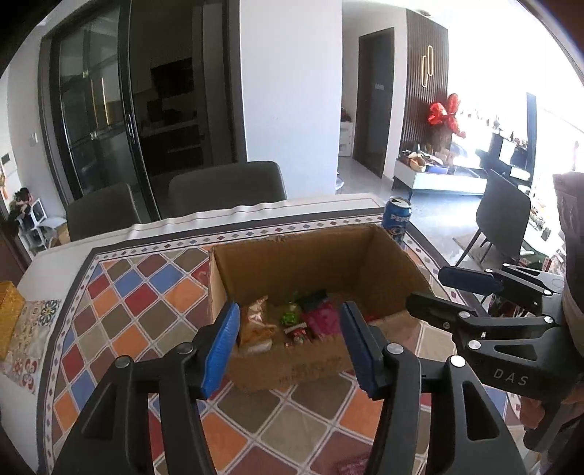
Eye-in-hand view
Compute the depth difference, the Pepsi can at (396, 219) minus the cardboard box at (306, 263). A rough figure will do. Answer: by 0.13 m
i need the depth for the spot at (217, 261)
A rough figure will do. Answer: The camera is 0.28 m from the spot at (217, 261).
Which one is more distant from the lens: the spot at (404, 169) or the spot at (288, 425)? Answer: The spot at (404, 169) is the more distant one.
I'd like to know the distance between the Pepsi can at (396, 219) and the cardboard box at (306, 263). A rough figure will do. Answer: Estimated: 0.26 m.
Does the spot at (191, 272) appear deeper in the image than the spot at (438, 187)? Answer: no
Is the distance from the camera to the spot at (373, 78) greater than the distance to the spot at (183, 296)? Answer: yes
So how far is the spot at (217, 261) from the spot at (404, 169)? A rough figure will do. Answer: Around 2.44 m, point to point.
